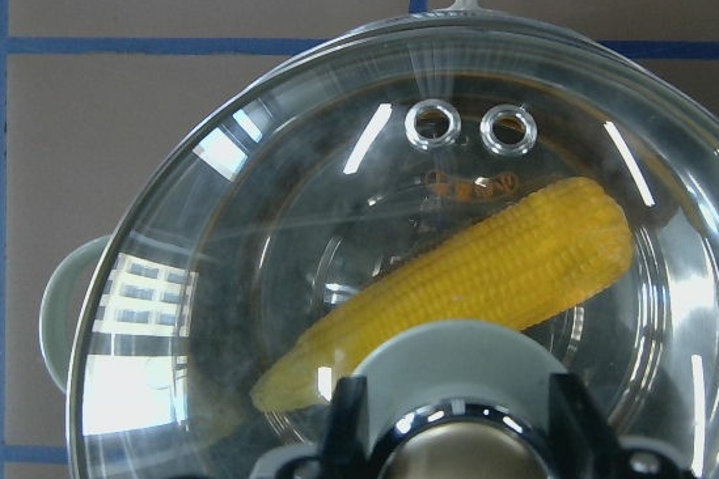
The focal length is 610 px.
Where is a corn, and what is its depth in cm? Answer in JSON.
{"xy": [558, 246], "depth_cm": 24.7}
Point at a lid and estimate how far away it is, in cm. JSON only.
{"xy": [392, 138], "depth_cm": 24.9}
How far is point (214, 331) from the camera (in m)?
0.236
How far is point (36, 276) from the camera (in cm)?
34.7
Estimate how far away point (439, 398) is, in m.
0.138
